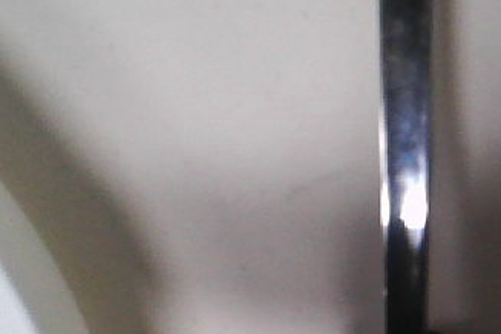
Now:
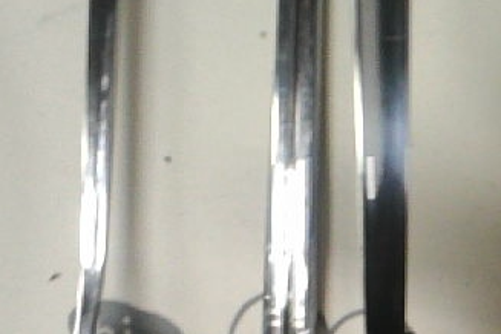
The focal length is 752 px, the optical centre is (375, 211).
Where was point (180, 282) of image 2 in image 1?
out of view
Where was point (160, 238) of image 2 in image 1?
out of view
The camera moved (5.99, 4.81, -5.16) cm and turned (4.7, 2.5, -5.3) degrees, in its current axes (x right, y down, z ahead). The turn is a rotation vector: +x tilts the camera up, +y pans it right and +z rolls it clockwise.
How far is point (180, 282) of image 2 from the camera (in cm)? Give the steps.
In image 1: out of view, so can't triangulate
Estimated depth ≈ 17.9 cm
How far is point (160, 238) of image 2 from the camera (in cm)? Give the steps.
In image 1: out of view, so can't triangulate
Estimated depth ≈ 17.8 cm
